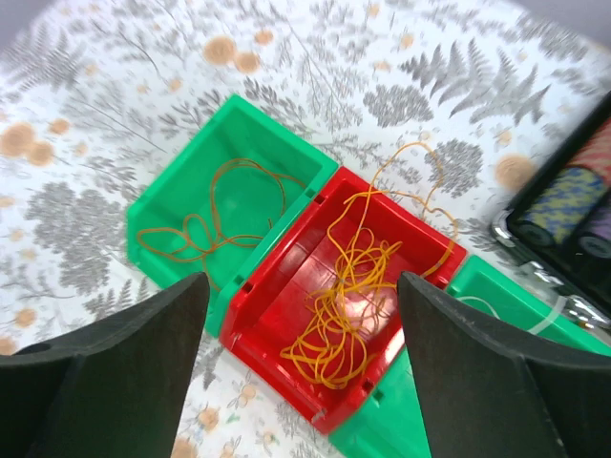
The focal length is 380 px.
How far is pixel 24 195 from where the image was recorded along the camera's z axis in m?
0.421

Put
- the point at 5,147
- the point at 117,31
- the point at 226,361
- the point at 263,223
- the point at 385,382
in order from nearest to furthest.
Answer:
1. the point at 385,382
2. the point at 226,361
3. the point at 263,223
4. the point at 5,147
5. the point at 117,31

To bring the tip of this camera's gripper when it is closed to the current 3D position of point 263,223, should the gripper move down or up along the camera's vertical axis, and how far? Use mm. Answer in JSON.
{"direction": "up", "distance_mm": 29}

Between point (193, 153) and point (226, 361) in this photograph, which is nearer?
point (193, 153)

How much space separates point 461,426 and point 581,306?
28.3cm

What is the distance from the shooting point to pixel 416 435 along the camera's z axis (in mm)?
319

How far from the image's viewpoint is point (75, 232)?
0.403 meters

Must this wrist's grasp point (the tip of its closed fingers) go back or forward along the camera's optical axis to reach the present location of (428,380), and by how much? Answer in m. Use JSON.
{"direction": "back", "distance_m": 0.034}

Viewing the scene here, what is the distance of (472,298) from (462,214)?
0.295 ft

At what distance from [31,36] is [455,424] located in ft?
2.075

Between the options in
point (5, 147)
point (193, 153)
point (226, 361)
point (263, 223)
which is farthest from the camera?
point (5, 147)

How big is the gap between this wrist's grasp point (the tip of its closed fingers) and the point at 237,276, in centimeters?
15.3

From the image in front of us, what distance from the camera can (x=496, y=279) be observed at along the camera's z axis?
270 millimetres

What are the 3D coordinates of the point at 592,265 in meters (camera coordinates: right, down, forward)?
(0.251, 0.028, 0.325)

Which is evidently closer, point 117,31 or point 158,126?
point 158,126

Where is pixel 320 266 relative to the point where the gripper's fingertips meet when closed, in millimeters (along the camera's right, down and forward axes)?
(15, 13, 213)

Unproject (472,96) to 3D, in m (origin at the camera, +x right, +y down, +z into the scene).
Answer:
(0.178, -0.146, 0.397)

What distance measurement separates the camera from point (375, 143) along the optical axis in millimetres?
394

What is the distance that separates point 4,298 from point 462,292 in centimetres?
44.9

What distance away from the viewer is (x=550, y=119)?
15.05 inches

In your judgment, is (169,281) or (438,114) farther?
(438,114)

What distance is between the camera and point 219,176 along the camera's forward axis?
1.231 feet

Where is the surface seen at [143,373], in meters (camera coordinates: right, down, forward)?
(-0.040, 0.034, 0.091)

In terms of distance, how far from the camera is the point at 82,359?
0.067m

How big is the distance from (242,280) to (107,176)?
23.6cm

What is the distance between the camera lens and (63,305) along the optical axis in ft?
1.255

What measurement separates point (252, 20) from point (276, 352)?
15.20 inches
